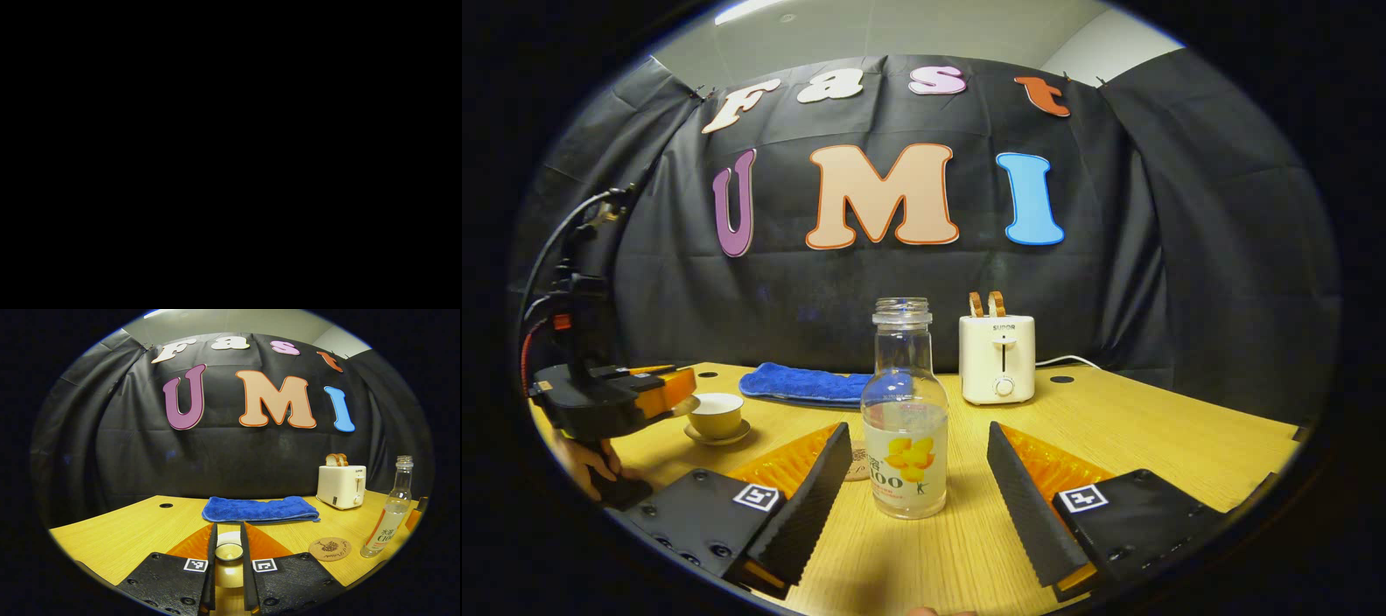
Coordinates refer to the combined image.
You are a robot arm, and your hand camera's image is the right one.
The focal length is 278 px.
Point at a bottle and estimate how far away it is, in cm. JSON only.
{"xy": [903, 415], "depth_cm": 17.5}
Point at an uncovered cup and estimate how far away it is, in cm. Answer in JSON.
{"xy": [717, 413], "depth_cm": 25.5}
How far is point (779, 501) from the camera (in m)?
0.062
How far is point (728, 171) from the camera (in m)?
0.634
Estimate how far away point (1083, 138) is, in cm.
69.1
